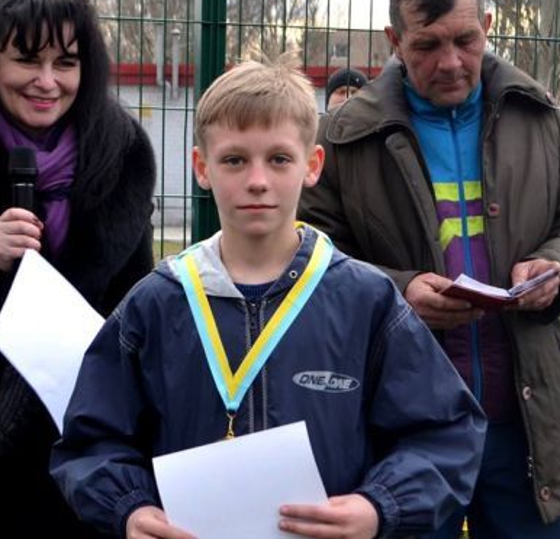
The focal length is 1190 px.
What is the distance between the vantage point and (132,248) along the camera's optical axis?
8.98ft

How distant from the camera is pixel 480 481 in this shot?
10.1 ft

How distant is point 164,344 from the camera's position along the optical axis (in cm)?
219

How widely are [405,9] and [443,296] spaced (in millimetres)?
745

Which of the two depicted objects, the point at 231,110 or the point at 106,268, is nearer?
the point at 231,110

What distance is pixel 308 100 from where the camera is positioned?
2239mm

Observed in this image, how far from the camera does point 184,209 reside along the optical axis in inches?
147

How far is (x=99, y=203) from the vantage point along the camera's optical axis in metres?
2.69

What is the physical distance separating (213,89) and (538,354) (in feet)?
4.01

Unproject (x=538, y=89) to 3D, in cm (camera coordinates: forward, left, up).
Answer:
(308, -67, 47)

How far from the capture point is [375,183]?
303 centimetres

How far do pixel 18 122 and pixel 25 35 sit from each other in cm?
20

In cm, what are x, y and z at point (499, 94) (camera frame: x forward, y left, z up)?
(302, -56, 44)

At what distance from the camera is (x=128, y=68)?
364cm

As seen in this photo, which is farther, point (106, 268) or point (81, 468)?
point (106, 268)

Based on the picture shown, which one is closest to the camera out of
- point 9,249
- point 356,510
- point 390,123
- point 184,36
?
point 356,510

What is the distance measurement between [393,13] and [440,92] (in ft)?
0.78

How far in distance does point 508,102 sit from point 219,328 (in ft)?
4.12

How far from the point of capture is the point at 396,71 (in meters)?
3.14

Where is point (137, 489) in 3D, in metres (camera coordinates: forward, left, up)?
(2.13, 0.26, -0.40)

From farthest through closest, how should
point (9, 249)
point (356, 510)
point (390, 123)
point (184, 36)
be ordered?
point (184, 36), point (390, 123), point (9, 249), point (356, 510)

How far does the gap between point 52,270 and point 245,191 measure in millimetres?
528
